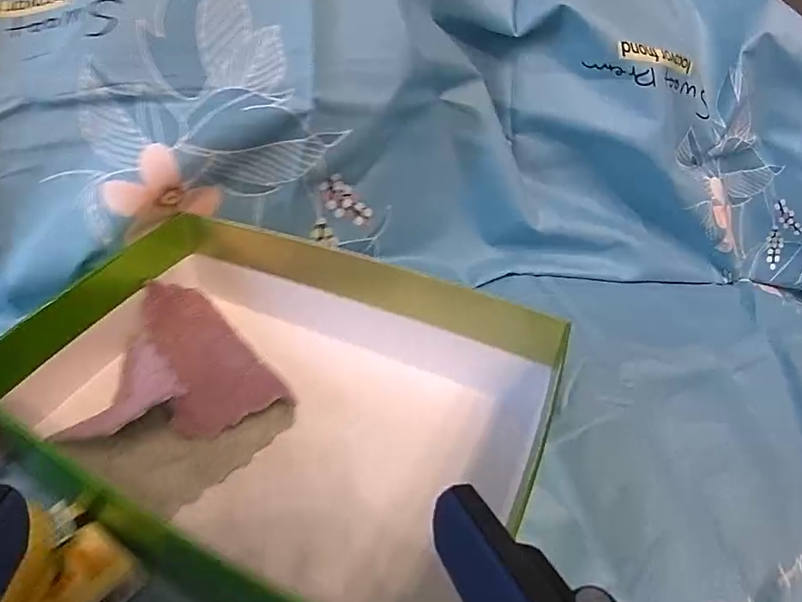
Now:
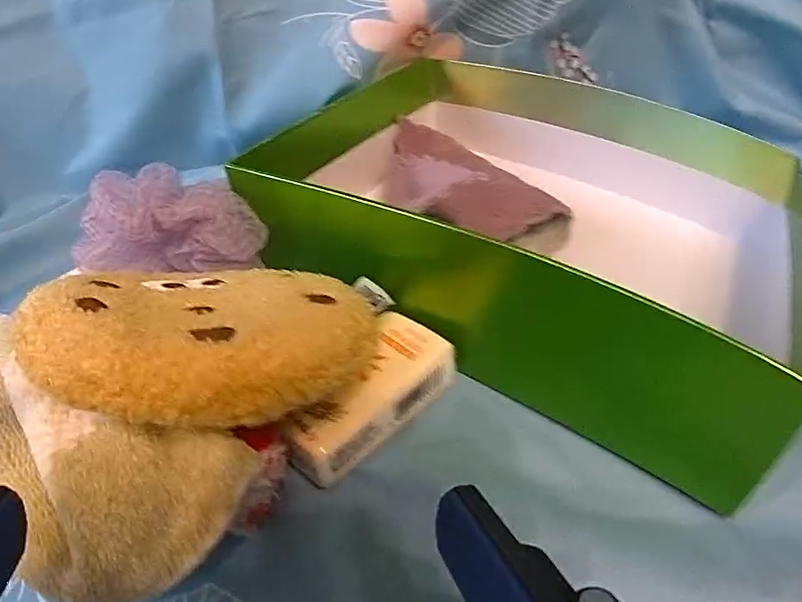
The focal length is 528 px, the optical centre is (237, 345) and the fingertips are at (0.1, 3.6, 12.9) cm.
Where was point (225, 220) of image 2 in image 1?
out of view
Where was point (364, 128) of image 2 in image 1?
[108, 302]
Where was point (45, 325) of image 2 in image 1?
out of view
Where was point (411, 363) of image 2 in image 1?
[98, 580]
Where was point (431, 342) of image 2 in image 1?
[116, 560]
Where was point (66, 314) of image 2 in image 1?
out of view
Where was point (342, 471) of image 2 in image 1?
out of view
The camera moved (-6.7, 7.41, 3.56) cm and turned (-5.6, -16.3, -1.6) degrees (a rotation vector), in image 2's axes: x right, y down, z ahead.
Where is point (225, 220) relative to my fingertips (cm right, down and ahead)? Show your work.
Match in image 1: out of view, so can't triangulate
Depth ≈ 23.4 cm
Right of the camera = (x − centre x) × depth / focal length = (225 − 237) × 23.4 / 528 = -0.5 cm
Down from the camera = (y − centre y) × depth / focal length = (220 − 345) × 23.4 / 528 = -5.5 cm
Offset = (right, down, depth) − fingertips = (-0.5, -5.5, 23.4) − (0.1, 3.6, 12.9) = (-0.6, -9.1, 10.5) cm
Would the fingertips close on that exact spot? no
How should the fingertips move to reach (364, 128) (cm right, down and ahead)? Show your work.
Match in image 1: (108, 302)
Lens distortion: too large to triangulate
Depth ≈ 30.7 cm
Right of the camera ≈ 8.0 cm
Down from the camera ≈ -13.7 cm
Offset = (right, down, depth) − fingertips = (8.0, -13.7, 30.7) − (0.1, 3.6, 12.9) = (7.9, -17.3, 17.8) cm
Would the fingertips close on that exact spot? no
